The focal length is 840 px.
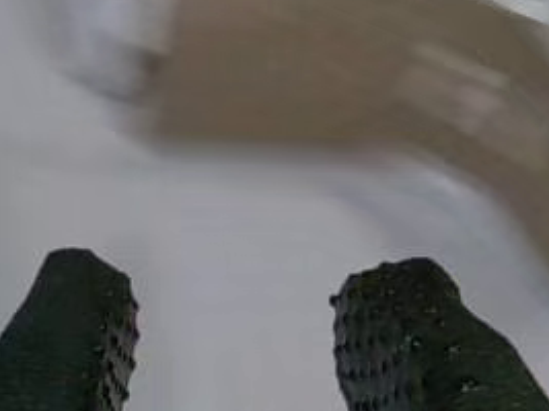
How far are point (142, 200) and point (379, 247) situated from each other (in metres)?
0.062

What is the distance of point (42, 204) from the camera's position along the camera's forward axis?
0.206 m

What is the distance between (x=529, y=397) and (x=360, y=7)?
0.563 ft

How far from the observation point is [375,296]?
9.1 cm

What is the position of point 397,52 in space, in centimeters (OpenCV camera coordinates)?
(3.4, -4.3, 23.9)

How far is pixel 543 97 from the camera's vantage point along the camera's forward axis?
0.223m

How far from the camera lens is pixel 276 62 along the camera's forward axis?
236 mm

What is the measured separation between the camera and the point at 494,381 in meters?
0.072

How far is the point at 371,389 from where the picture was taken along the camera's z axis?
9.3cm

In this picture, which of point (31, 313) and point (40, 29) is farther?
point (40, 29)

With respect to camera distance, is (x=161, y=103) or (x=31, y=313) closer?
(x=31, y=313)

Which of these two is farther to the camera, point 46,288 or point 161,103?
point 161,103

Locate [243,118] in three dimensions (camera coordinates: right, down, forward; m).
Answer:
(-0.010, -0.026, 0.248)

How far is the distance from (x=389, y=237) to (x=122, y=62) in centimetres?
10.2

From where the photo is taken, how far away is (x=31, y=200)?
0.207m

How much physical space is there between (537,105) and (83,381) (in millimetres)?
182

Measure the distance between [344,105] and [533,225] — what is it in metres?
0.062

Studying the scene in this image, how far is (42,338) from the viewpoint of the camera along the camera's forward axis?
0.073 m

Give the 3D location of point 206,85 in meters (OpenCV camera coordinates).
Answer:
(-0.020, -0.034, 0.239)

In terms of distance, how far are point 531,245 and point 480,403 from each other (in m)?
0.169

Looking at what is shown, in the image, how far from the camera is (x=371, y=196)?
0.767 feet
